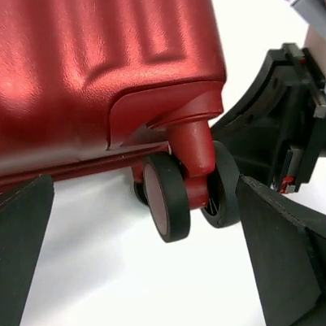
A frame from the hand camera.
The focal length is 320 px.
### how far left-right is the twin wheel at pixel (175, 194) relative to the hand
0.7 inches right

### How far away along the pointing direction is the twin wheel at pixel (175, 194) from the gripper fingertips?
around 0.5 inches

